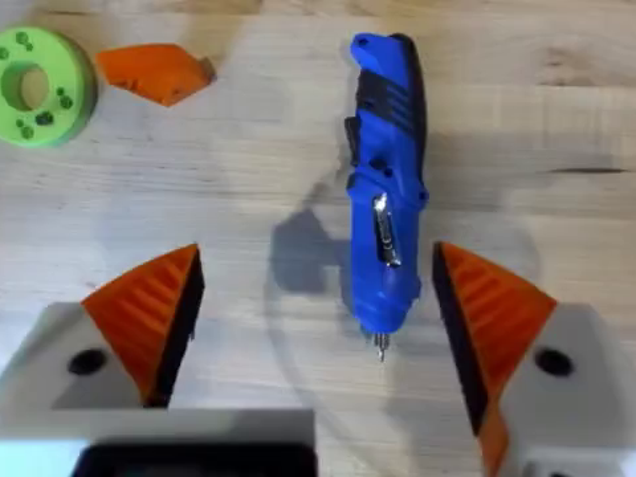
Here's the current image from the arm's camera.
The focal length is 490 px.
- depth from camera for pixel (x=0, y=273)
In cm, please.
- 39.3 cm
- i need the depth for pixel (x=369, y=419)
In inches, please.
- 15.0 in
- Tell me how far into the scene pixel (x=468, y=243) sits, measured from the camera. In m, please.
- 0.360 m
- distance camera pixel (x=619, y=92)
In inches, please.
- 13.5 in
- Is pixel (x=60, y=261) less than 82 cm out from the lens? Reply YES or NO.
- YES
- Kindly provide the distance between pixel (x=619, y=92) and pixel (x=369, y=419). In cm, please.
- 30.0 cm
